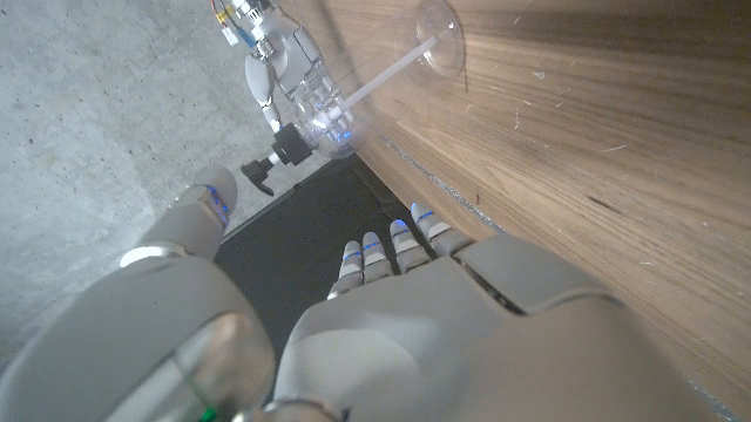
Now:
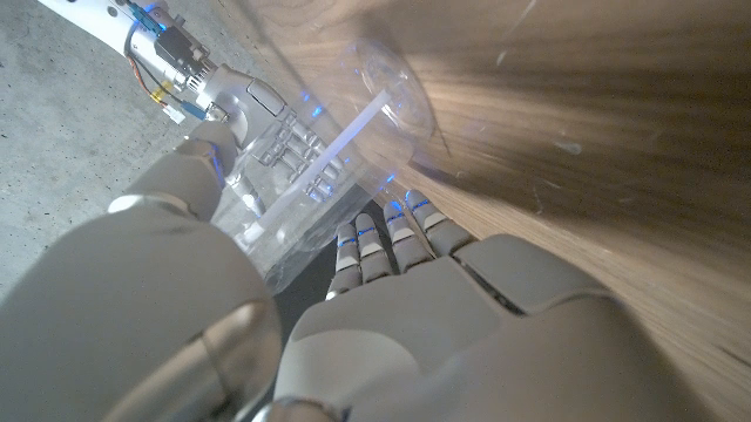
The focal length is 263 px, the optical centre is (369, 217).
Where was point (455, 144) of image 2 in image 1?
[473, 81]
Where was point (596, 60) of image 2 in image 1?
[557, 25]
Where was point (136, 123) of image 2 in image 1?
[146, 33]
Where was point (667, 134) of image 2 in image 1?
[577, 63]
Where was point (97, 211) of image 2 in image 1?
[91, 115]
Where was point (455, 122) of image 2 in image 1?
[478, 63]
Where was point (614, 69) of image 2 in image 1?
[563, 30]
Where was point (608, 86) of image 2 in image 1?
[560, 38]
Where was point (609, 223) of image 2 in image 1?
[551, 124]
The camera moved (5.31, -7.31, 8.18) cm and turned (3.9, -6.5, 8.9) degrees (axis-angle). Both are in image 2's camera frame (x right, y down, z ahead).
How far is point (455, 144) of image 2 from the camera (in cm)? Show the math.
Same point in image 1: (473, 81)
Lens distortion: small, but non-square pixels can throw off triangulation
Depth ~ 15.1 cm
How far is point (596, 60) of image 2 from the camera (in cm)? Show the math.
Same point in image 1: (557, 25)
Lens distortion: small, but non-square pixels can throw off triangulation
Depth ~ 6.4 cm
